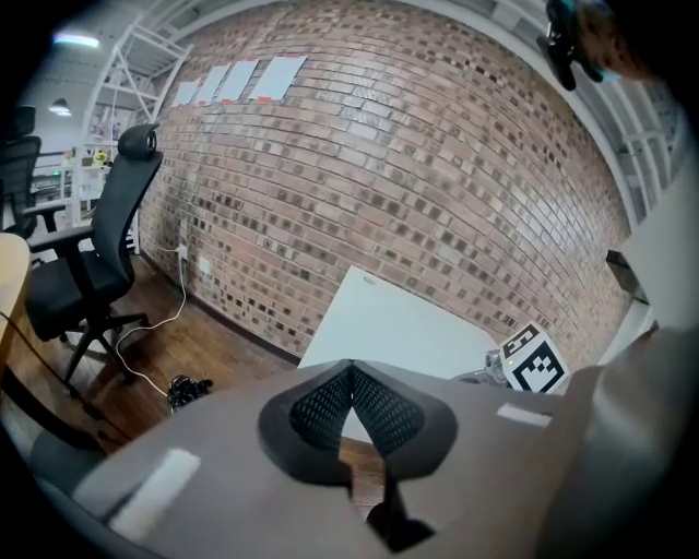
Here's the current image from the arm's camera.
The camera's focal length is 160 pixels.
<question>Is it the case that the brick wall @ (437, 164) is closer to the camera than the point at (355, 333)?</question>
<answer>no</answer>
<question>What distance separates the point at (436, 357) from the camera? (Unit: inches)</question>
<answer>around 13.6 in</answer>
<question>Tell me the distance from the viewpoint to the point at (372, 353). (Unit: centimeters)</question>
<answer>around 28.3 cm</answer>
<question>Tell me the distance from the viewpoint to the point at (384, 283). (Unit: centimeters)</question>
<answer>around 67.8 cm</answer>
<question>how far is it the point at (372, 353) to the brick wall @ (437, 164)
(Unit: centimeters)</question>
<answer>around 71.3 cm</answer>
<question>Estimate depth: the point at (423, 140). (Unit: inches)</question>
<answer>around 20.0 in</answer>
